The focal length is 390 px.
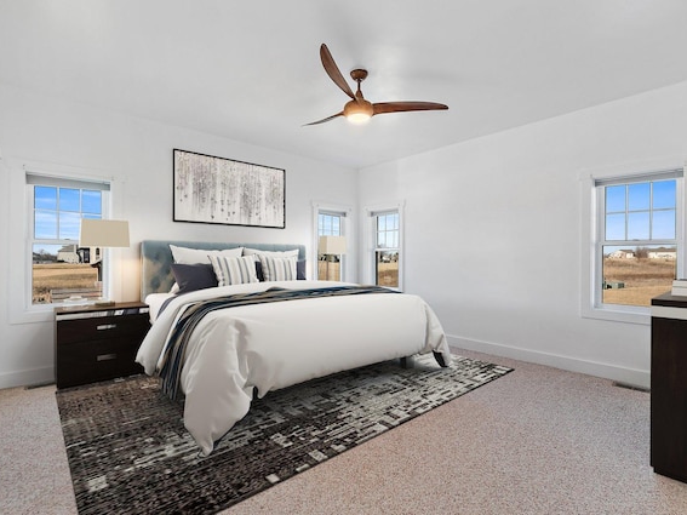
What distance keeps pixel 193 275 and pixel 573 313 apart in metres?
3.81

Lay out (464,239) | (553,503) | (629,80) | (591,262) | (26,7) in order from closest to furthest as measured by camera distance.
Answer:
1. (553,503)
2. (26,7)
3. (629,80)
4. (591,262)
5. (464,239)

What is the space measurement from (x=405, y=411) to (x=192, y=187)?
10.9 feet

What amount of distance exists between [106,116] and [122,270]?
60.7 inches

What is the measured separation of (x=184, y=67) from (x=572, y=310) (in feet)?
13.6

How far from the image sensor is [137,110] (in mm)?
3864

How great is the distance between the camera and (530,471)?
2002mm

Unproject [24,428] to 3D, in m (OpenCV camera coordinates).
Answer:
(-2.05, 1.10, 2.48)

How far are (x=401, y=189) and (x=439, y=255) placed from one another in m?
1.13

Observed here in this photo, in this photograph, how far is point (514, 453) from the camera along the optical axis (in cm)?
218

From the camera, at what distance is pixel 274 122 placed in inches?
165

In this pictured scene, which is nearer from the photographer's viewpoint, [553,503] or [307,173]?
[553,503]

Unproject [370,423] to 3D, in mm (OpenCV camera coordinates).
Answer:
(176, 1103, 2563)

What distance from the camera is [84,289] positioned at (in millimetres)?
3841

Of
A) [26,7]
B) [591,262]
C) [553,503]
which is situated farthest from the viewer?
[591,262]

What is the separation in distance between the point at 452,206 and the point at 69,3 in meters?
4.10

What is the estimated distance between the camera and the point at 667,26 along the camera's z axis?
2.44m

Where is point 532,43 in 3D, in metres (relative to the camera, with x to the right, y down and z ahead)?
(1.29, -1.46, 2.63)

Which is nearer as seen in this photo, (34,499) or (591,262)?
(34,499)

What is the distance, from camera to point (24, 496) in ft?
5.84

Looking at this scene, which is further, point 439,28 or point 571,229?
point 571,229

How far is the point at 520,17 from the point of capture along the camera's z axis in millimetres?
2365

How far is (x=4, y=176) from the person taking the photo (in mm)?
3298
